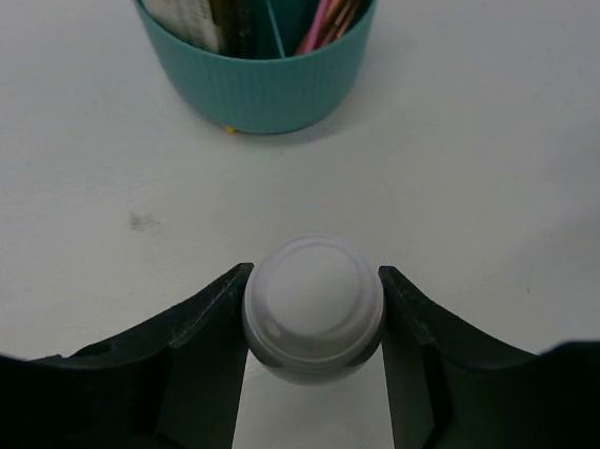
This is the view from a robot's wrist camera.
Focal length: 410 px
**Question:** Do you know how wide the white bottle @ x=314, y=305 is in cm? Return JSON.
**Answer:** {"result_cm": 4.0}

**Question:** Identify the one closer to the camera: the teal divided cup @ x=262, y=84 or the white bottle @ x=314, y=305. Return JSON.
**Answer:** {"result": "white bottle"}

